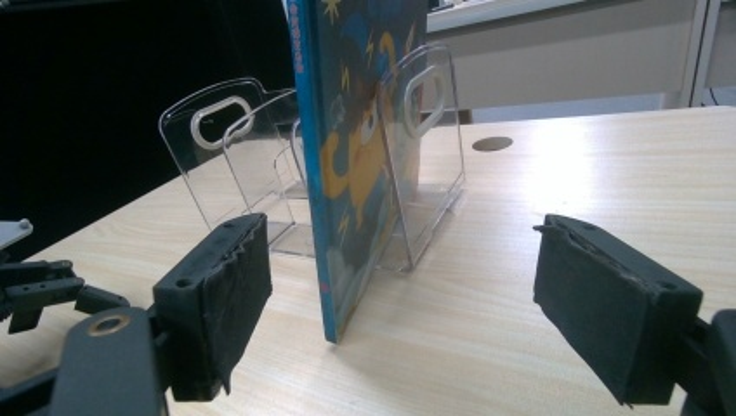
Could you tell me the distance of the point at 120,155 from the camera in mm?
1339

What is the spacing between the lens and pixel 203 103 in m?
0.390

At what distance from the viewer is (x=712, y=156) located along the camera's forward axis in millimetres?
340

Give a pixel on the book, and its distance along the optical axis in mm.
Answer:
[348,130], 198 mm

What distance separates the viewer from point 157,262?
0.418m

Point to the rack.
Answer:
(217, 139)

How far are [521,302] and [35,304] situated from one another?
0.357 meters

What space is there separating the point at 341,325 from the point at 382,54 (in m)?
0.173

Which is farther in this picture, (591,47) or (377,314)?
(591,47)

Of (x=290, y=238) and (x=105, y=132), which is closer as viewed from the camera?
(x=290, y=238)

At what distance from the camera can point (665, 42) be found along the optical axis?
1.245 metres

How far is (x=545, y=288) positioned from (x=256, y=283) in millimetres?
73

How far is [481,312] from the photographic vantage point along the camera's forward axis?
246mm

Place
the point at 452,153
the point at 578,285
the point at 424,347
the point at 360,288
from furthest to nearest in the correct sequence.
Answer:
the point at 452,153 → the point at 360,288 → the point at 424,347 → the point at 578,285

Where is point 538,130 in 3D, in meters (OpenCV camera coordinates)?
(0.220, -0.099, 0.481)

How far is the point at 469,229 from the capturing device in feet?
1.077

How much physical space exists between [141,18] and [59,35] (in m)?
0.287

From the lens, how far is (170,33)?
1.462 meters

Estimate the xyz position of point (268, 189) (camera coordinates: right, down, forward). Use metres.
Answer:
(-0.095, -0.017, 0.361)
